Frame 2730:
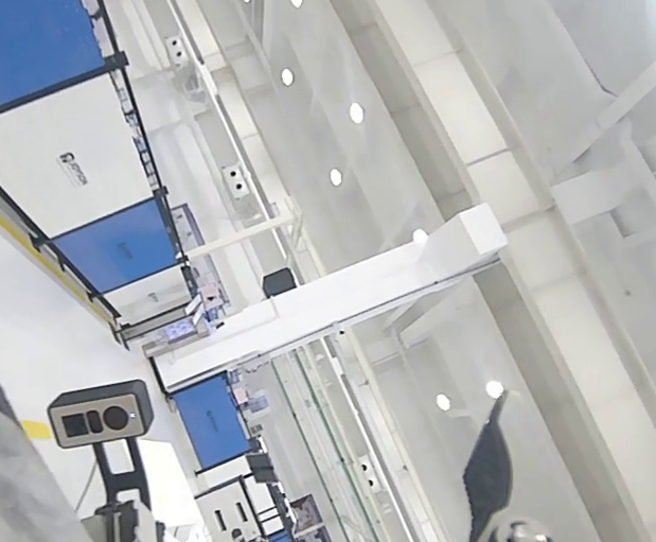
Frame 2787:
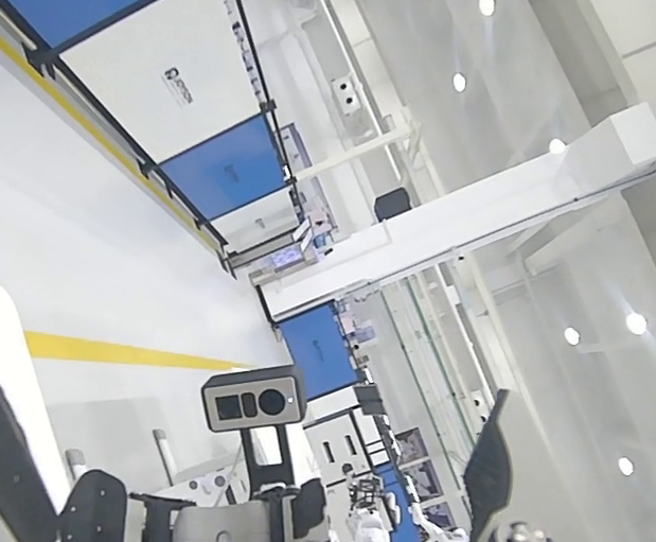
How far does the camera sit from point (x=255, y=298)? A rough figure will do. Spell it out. Six hundred twenty-one centimetres.
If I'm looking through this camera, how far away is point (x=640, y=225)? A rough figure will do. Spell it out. Five hundred eight centimetres.
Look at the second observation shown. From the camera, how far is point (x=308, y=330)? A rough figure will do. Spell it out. Six hundred ten centimetres.
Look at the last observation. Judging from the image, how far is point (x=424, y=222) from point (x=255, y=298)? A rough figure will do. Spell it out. Two hundred eleven centimetres.
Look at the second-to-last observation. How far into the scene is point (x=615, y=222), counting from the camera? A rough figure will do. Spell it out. Four hundred ninety-six centimetres.
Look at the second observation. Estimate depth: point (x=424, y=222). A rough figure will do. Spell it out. Five hundred forty-four centimetres.
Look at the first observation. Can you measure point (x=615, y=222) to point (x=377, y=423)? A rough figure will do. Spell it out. Three hundred seventy-eight centimetres.
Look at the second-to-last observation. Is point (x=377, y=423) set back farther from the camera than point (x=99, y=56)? Yep.
